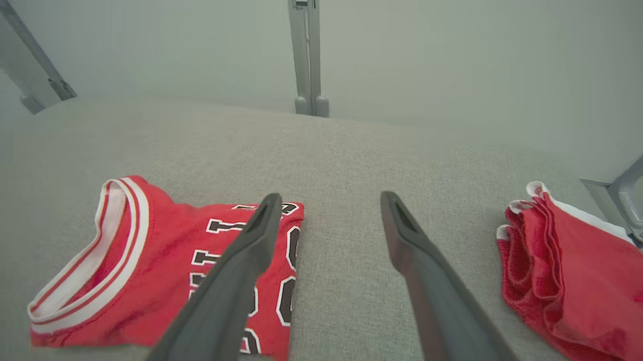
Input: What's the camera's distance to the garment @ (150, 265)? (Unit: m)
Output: about 0.220 metres
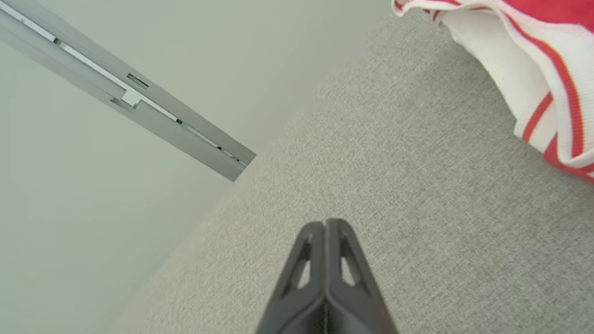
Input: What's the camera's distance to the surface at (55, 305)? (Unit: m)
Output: about 0.901 metres
